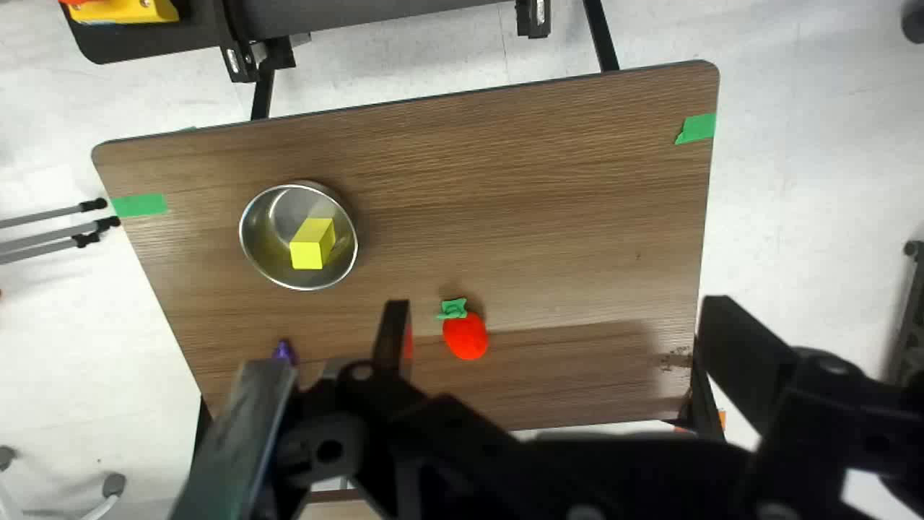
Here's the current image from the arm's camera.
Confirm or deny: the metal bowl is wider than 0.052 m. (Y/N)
Y

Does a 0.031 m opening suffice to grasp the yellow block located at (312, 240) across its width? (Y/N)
N

